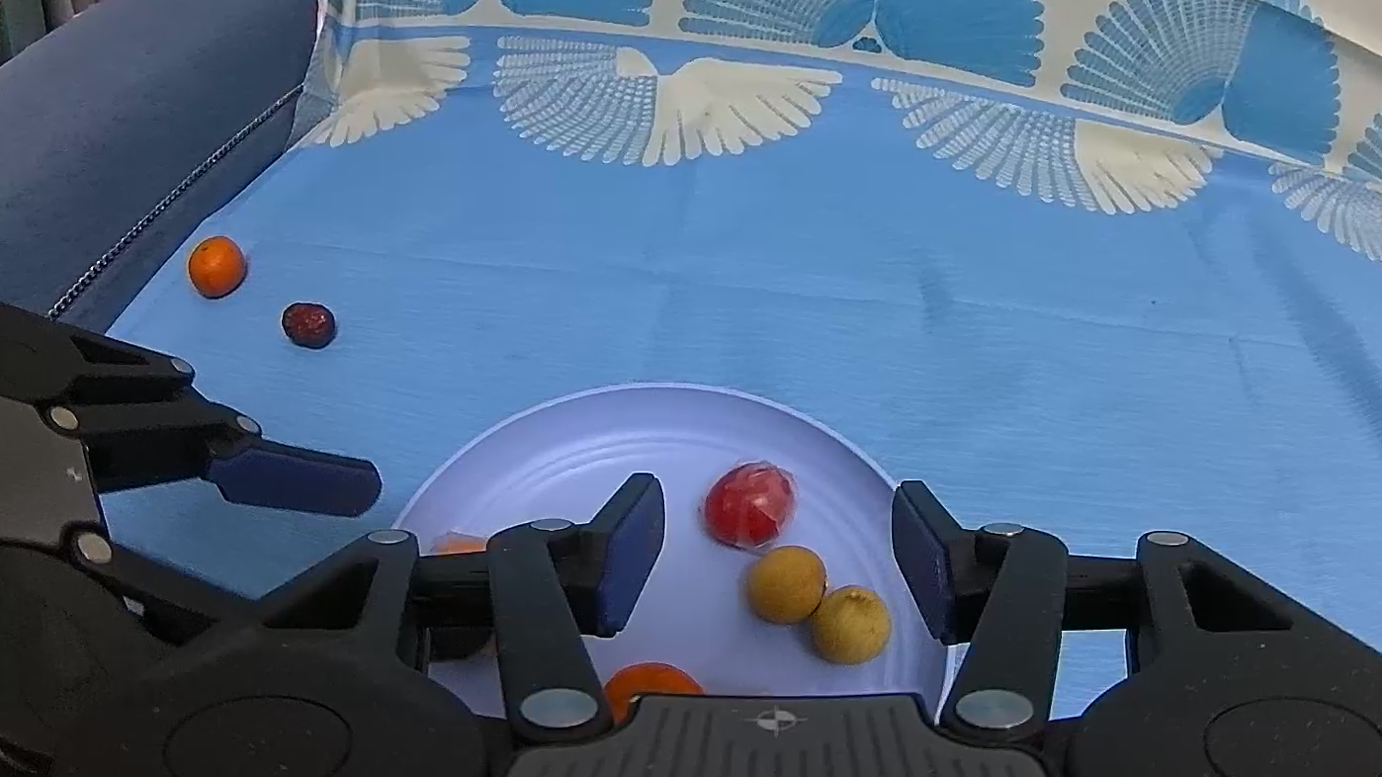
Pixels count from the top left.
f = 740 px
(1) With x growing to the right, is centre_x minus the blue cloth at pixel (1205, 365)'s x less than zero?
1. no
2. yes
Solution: 2
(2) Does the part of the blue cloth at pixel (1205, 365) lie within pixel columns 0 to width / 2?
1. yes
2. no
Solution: 2
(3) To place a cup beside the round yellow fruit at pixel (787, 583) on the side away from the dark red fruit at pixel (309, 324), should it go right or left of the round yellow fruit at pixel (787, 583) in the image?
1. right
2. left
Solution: 1
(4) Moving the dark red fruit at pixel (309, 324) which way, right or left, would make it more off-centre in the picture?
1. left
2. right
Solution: 1
